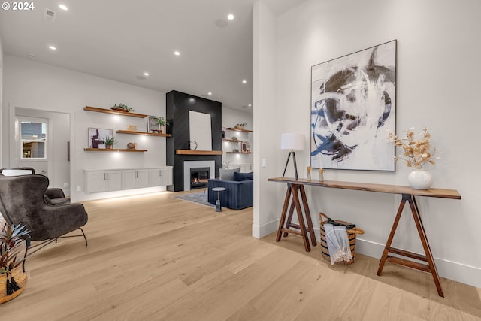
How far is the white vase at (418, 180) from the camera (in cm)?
189.7
